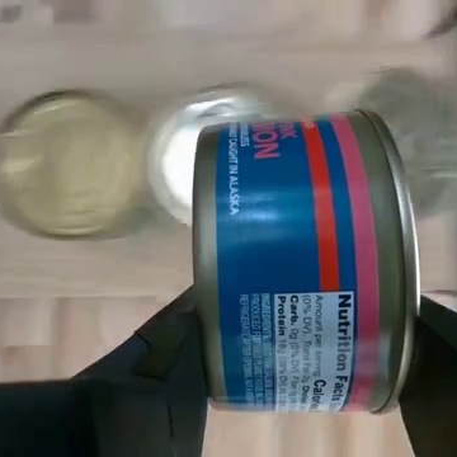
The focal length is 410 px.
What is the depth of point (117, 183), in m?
0.23
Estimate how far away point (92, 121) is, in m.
0.23
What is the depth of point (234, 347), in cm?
8.4
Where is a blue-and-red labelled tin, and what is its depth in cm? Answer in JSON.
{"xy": [304, 259], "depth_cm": 8.1}
